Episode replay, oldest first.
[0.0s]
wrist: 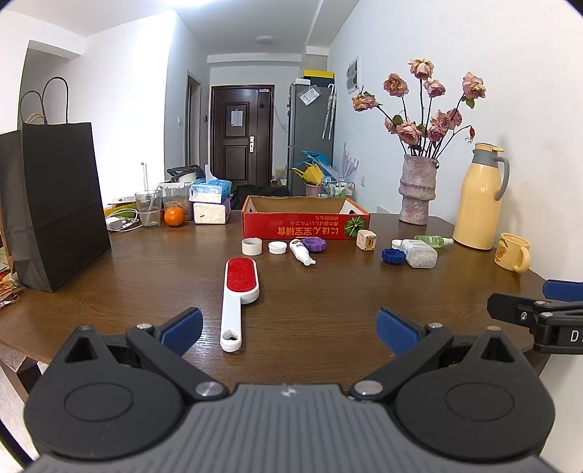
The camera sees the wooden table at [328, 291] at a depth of 0.46 m.
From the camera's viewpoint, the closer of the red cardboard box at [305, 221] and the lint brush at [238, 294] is the lint brush.
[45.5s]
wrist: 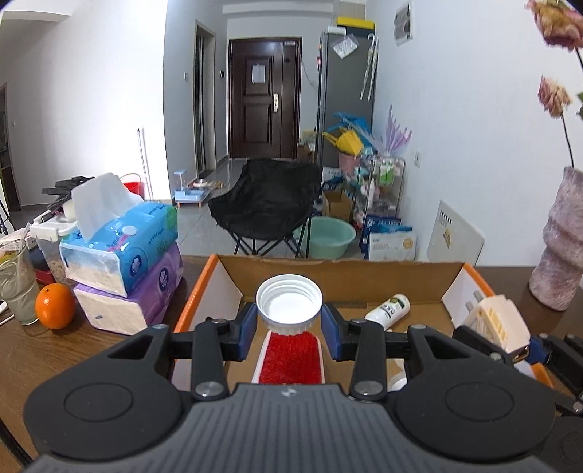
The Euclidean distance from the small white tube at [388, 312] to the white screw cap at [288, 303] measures 0.18 m.
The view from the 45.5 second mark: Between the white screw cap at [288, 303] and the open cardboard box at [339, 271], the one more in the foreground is the white screw cap.
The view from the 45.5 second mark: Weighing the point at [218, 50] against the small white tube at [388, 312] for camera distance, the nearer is the small white tube at [388, 312].
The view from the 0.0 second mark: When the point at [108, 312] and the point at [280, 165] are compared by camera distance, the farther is the point at [280, 165].
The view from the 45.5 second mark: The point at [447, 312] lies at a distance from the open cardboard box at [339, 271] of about 0.17 m.
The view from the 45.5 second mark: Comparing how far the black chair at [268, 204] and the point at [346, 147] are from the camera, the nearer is the black chair at [268, 204].
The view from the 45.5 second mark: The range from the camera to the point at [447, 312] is 0.32 m.
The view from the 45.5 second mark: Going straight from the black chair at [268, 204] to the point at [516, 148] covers 1.27 m.
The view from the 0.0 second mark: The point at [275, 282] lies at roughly 0.48 m from the camera.
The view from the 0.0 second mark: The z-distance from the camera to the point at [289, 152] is 3.30 m.
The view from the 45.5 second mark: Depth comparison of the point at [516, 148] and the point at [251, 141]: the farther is the point at [251, 141].
